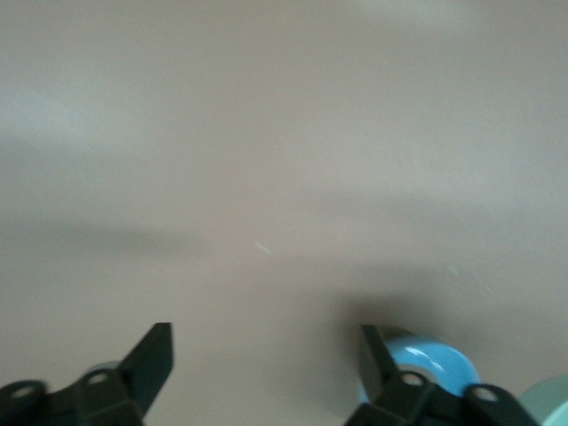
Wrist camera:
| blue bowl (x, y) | (430, 368) |
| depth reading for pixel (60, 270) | 35.9 centimetres. |
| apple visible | No. |
